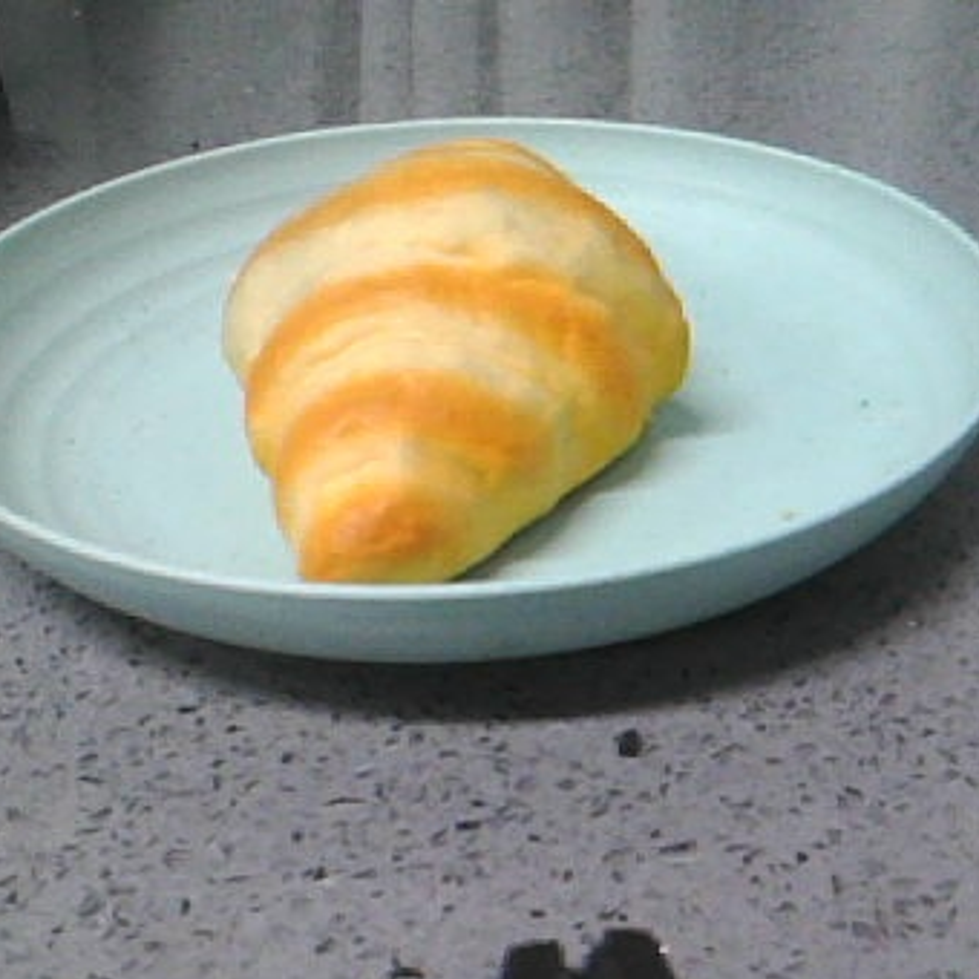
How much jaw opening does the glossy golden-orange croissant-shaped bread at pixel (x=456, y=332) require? 7.7 cm
